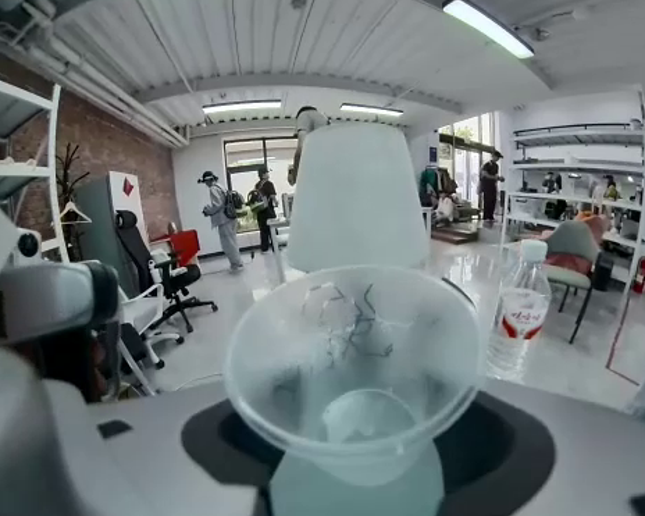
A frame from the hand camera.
### How far is the spot at x=271, y=113 from me, looking through this camera (metres)? Just the number.
4.00

### Pick the farther one: the spot at x=217, y=347 or the spot at x=374, y=164.
spot at x=217, y=347

### Which object has the greater depth, the spot at x=231, y=320 or the spot at x=314, y=121?
spot at x=231, y=320

